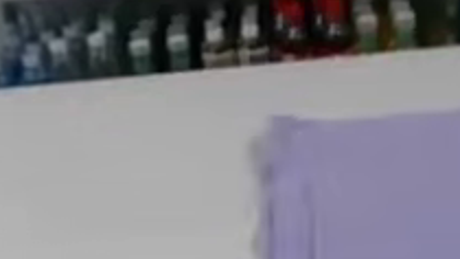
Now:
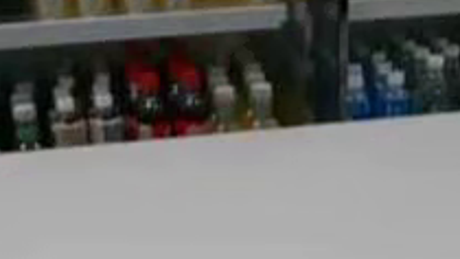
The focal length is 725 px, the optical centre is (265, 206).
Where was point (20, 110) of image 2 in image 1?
[174, 41]
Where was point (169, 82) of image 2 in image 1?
[314, 12]
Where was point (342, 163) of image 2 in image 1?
[428, 86]
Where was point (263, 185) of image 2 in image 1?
[348, 106]
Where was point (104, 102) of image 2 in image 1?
[250, 32]
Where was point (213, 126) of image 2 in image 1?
[355, 52]
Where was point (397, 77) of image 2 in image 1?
out of view
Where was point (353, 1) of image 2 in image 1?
out of view
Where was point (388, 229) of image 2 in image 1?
[453, 146]
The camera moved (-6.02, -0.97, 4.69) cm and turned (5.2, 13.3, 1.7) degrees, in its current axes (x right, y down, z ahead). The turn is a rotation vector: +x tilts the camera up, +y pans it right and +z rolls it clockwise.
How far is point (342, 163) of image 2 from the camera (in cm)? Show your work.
Match in image 1: (428, 86)
Lens distortion: small
Corrected for the turn = (428, 86) rotated by (-5.2, -13.3, -1.7) degrees = (254, 153)
Disparity in x = 254 - 342 = -88 px
Pixels from centre = 254 - 265 = -11 px
Depth = (focal length * move right - pixels from centre * move ahead) / disparity = (725 * (-6.02) - (-11) * 4.69) / (-88) = (-4364.5 - (-51.59)) / (-88) = -4312.91 / (-88) = 49.0 cm
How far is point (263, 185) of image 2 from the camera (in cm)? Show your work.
Match in image 1: (348, 106)
Lens distortion: small
Corrected for the turn = (348, 106) rotated by (-5.2, -13.3, -1.7) degrees = (177, 173)
Disparity in x = 177 - 263 = -86 px
Pixels from centre = 177 - 265 = -88 px
Depth = (focal length * move right - pixels from centre * move ahead) / disparity = (725 * (-6.02) - (-88) * 4.69) / (-86) = (-4364.5 - (-412.72)) / (-86) = -3951.78 / (-86) = 46.0 cm
